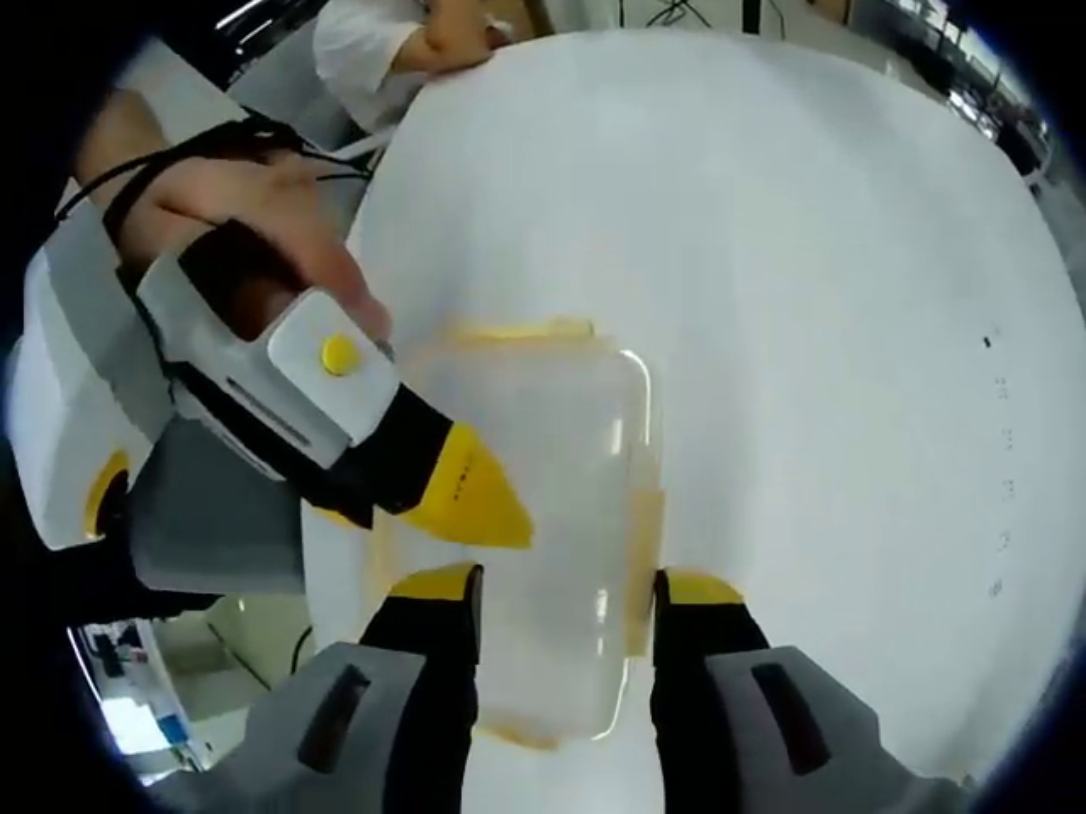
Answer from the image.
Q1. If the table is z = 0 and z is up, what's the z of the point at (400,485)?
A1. It's 5.1 inches up.

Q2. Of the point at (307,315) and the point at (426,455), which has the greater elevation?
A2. The point at (307,315) is higher.

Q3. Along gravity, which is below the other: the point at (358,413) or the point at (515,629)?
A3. It's the point at (515,629).

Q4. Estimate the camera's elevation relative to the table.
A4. The camera is at 7.5 inches.

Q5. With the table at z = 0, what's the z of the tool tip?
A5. I'd estimate 2.3 inches.

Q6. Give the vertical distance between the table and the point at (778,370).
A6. It's 0.0 inches up.

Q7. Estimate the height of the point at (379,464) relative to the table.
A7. It's 5.3 inches up.

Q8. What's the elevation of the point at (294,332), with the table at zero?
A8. It's 6.2 inches up.

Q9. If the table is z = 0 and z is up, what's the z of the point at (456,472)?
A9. It's 4.8 inches up.

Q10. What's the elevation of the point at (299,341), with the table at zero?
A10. Its height is 6.2 inches.

